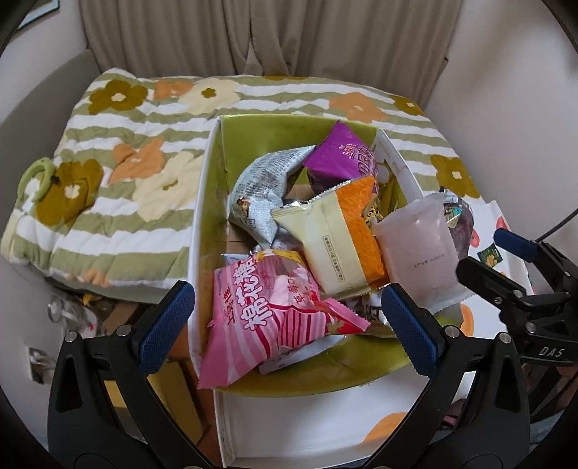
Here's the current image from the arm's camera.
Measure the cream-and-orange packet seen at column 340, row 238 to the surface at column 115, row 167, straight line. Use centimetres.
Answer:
My estimate is 66 cm.
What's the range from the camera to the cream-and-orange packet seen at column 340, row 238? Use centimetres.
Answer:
It's roughly 16 cm from the lens.
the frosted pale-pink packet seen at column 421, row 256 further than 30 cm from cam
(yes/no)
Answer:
no
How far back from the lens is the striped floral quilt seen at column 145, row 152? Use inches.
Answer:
About 22 in from the camera.
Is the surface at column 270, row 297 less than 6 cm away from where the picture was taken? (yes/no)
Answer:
no
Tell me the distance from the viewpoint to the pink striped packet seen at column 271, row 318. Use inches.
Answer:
4 in from the camera.
